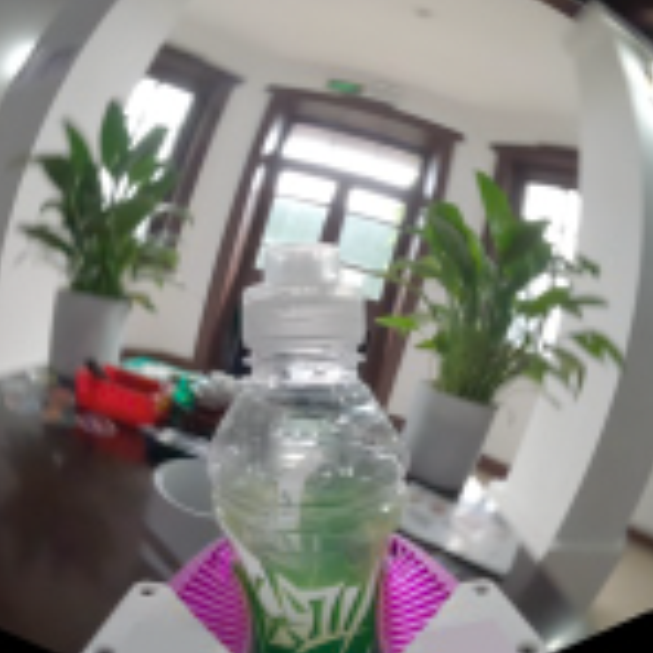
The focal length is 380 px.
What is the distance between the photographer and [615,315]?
1003 millimetres

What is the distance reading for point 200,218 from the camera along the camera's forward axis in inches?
130.19

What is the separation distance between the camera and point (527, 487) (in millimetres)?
1221

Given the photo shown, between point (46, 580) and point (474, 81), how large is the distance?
358.7 cm

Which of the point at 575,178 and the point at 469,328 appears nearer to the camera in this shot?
the point at 469,328

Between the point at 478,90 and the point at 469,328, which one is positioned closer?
the point at 469,328

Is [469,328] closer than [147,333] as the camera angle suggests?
Yes

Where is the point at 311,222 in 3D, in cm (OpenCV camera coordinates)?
(-13.8, -98.3, 355.2)

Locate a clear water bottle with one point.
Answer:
(302, 496)

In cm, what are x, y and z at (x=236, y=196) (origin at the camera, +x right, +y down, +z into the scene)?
(-80.0, -120.0, 330.4)

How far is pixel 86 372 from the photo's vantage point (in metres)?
0.492

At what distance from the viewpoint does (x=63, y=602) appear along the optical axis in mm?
164

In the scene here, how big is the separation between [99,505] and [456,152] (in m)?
3.723

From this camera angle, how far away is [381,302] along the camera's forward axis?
3611 mm

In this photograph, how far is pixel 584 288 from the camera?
3.959ft

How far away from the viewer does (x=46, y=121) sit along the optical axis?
34.57 inches

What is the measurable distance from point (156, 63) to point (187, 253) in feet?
6.498

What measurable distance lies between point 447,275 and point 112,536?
61.3 cm
